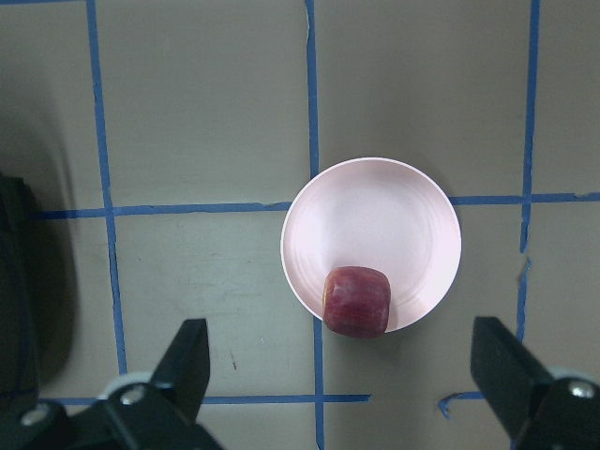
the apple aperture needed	6.9 centimeters
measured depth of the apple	43.8 centimeters
